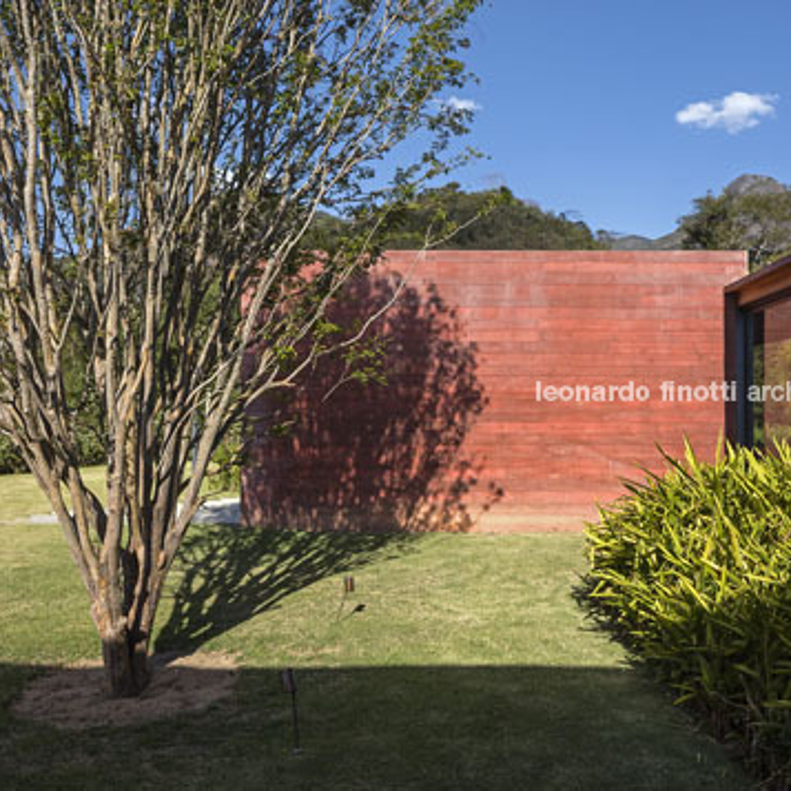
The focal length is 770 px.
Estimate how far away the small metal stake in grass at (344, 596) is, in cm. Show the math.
Edges: (350, 574), (342, 617)
Actual size ≈ 37.9 cm
Size in the image = √((350 - 342)² + (617 - 574)²) = 44 px
Distance = focal length × actual size / size in the image = 770 × 37.9 / 44 = 663.2 cm
